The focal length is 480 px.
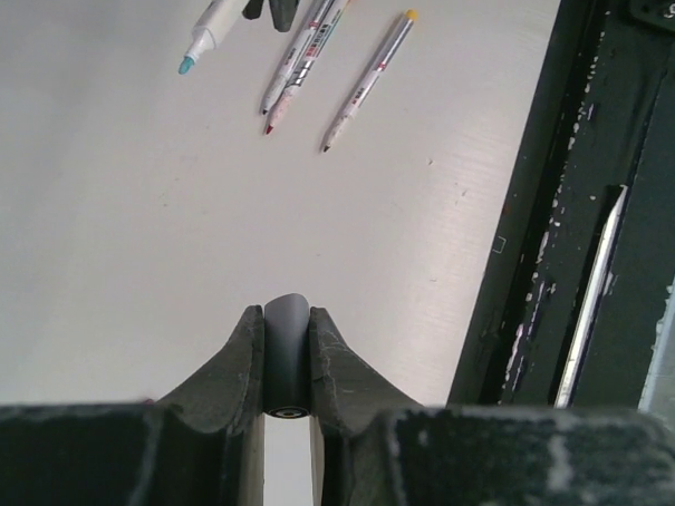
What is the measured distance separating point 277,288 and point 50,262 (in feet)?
0.569

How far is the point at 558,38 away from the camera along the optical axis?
1.387 feet

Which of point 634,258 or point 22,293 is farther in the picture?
point 634,258

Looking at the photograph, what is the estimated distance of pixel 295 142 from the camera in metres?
0.378

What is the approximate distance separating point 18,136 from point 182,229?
0.141 meters

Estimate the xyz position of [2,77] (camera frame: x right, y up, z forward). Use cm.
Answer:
(-25.3, 13.3, 34.0)

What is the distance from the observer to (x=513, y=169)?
41.3 centimetres

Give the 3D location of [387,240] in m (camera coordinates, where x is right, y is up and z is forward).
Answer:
(0.039, 0.010, 0.391)

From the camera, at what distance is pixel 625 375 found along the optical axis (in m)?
0.419

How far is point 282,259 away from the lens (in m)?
0.376

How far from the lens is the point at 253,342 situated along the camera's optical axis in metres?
0.110

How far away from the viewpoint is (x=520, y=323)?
1.340 feet

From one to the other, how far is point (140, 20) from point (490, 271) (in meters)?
0.344

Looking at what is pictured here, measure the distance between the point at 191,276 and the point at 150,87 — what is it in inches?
5.91

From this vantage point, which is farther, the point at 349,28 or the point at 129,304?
the point at 349,28

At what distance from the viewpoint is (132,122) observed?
35.7 centimetres

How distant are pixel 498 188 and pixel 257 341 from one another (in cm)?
34.1

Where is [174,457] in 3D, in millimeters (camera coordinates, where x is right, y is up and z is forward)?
(-15, -18, 41)

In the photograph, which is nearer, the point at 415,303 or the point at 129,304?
the point at 129,304

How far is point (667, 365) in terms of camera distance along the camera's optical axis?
0.426 metres

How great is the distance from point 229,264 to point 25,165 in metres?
0.172
